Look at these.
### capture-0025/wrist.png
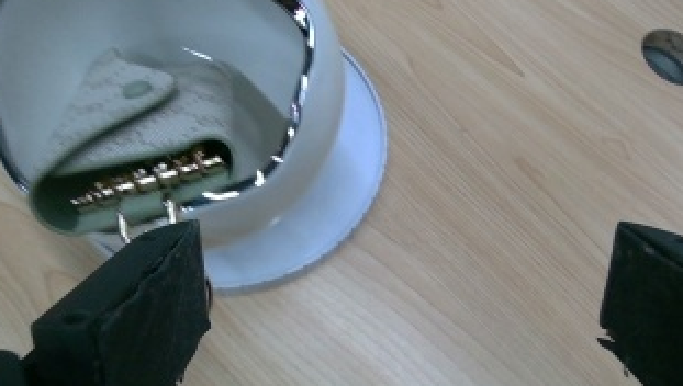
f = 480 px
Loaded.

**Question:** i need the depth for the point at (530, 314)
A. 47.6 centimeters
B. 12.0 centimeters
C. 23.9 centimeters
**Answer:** C.

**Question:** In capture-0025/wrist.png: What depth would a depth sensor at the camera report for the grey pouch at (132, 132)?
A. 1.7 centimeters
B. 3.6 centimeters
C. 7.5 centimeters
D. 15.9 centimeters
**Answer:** D.

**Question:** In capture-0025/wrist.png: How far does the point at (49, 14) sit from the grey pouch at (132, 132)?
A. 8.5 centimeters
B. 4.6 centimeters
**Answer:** A.

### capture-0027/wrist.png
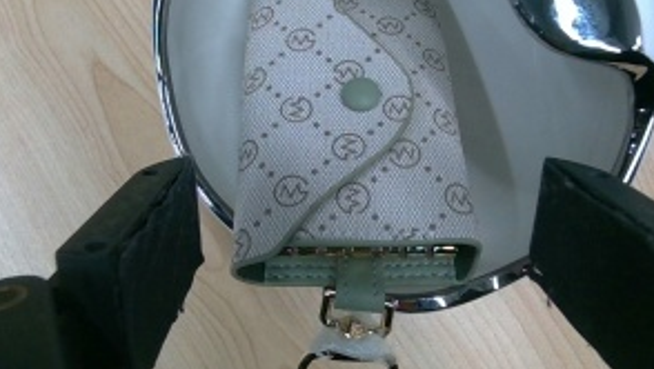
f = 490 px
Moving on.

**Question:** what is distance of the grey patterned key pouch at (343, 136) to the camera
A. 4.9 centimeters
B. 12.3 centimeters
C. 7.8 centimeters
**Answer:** B.

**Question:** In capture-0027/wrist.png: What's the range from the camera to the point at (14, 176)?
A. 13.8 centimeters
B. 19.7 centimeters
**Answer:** B.

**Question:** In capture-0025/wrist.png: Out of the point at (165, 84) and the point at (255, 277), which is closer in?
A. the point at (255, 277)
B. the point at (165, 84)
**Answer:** B.

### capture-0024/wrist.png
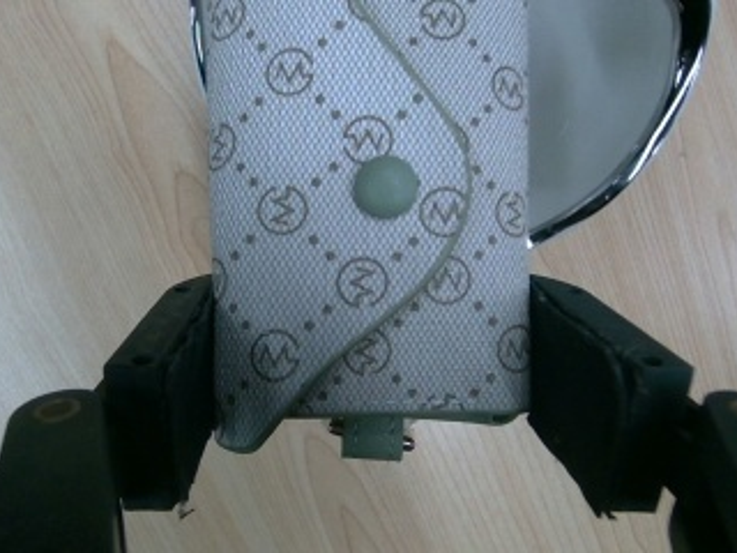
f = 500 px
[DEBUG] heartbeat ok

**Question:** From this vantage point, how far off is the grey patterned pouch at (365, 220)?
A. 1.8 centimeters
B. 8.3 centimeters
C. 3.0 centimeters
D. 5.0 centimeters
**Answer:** B.

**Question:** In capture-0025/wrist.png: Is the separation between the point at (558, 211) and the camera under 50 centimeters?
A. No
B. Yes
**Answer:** B.

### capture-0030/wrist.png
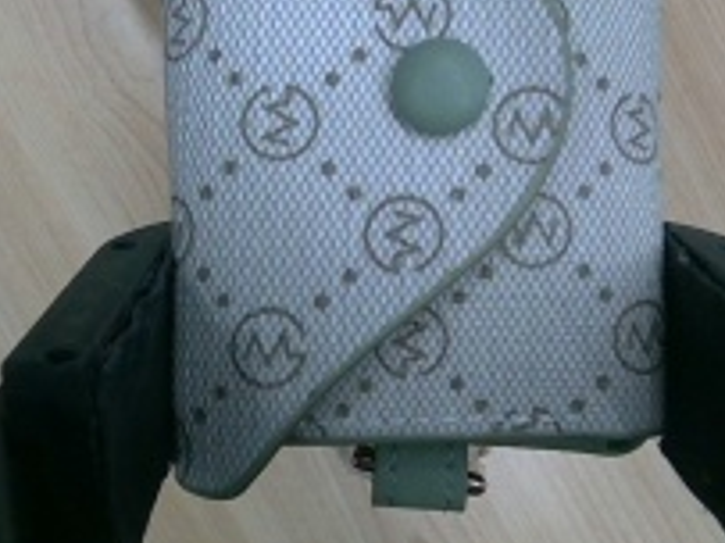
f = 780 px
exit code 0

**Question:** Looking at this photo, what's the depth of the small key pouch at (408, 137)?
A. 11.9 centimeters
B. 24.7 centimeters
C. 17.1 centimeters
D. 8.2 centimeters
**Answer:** D.

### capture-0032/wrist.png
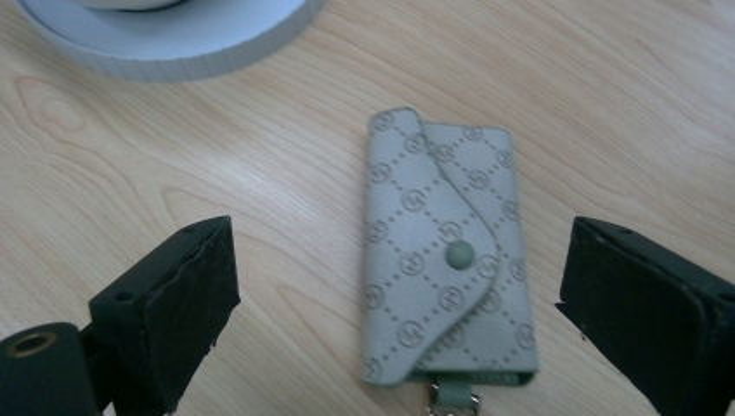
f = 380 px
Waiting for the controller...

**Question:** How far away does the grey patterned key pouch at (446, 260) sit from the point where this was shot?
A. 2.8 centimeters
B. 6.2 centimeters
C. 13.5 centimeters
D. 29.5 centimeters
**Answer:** C.

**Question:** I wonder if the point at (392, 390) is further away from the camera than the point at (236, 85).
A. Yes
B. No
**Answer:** B.

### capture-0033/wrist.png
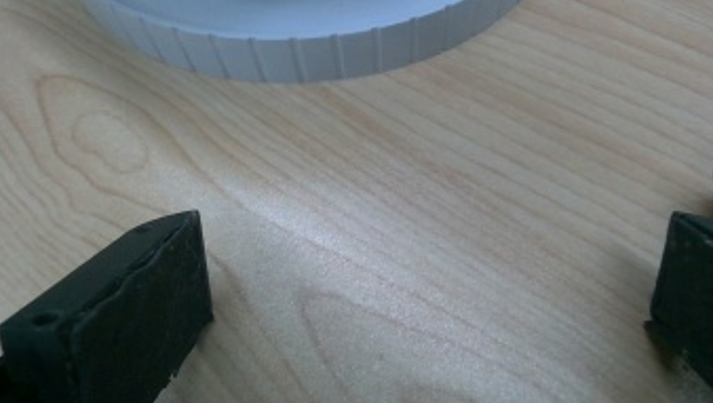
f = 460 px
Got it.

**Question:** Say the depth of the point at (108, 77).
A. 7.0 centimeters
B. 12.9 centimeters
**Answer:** B.

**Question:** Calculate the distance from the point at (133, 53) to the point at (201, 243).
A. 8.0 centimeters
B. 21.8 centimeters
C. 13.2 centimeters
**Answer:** A.

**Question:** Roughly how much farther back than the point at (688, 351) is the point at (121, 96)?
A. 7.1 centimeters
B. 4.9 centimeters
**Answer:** B.

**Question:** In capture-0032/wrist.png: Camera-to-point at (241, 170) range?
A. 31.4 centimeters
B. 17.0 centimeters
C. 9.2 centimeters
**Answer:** B.

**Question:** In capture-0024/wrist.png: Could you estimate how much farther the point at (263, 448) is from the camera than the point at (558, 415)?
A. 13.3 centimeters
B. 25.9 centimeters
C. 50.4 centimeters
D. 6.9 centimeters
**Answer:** A.

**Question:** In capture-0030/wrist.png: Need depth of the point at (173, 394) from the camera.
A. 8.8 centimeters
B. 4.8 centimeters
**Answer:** A.

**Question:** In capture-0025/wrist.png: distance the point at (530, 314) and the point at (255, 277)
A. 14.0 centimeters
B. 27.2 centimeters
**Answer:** A.

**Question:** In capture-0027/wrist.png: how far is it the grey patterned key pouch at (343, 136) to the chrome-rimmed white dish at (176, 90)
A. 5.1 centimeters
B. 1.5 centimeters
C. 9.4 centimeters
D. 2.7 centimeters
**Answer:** A.

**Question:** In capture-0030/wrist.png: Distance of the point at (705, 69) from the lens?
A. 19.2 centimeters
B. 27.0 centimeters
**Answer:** B.

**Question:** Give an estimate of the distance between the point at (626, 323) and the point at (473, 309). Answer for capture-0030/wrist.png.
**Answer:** 1.8 centimeters

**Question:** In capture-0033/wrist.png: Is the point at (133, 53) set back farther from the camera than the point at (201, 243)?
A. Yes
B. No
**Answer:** A.

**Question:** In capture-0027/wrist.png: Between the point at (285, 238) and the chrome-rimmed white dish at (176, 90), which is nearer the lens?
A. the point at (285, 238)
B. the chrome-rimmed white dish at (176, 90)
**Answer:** A.

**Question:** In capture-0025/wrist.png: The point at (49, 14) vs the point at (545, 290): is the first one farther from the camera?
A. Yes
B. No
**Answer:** B.

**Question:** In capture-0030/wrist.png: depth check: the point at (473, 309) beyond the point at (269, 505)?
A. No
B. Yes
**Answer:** A.

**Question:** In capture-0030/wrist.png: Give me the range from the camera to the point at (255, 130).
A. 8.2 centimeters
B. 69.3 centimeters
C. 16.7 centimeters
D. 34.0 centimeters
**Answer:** A.

